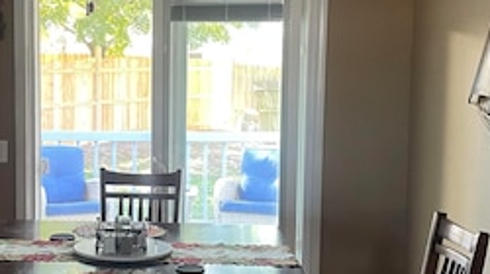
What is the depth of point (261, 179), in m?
4.605
